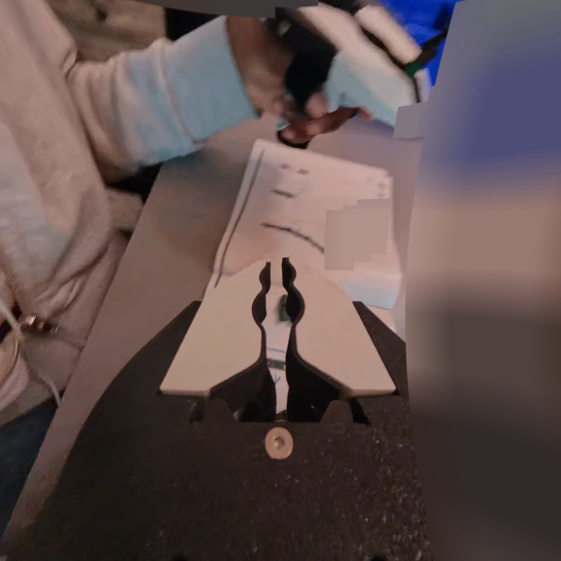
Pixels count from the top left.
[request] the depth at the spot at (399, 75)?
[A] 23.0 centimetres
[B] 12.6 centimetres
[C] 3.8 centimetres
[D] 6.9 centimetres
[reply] B
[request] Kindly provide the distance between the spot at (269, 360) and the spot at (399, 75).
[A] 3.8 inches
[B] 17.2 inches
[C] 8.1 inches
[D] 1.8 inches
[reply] C
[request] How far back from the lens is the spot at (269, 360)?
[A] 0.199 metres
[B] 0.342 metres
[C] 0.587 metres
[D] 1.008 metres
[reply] A
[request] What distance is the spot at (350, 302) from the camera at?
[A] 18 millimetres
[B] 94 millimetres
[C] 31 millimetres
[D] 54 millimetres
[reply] B
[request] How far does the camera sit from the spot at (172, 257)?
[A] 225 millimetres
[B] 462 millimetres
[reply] A
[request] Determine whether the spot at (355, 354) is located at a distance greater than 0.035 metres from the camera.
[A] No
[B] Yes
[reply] B
